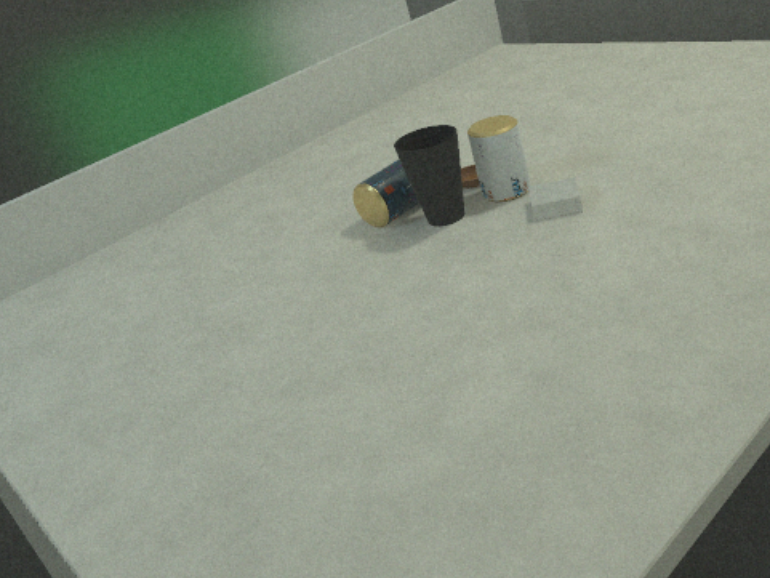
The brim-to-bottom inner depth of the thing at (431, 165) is 12.3 cm.
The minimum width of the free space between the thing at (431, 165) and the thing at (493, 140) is 2.3 cm.
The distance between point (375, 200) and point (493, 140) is 19.3 cm.
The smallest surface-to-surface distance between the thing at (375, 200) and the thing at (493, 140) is 7.2 cm.
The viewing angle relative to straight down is 62 degrees.
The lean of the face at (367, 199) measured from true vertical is 1 degree.
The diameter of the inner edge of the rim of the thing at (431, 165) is 8.8 cm.
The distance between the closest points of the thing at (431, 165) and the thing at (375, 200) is 2.1 cm.
